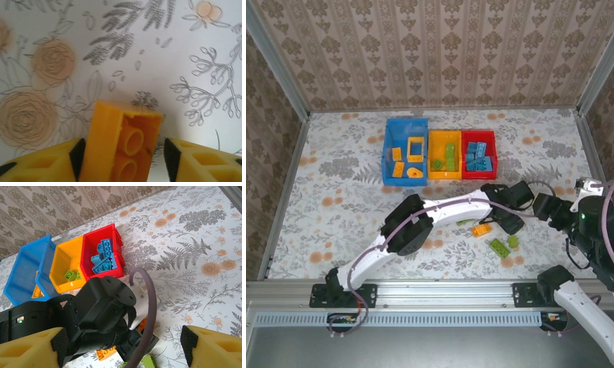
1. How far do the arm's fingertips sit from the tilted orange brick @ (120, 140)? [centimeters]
2.7 cm.
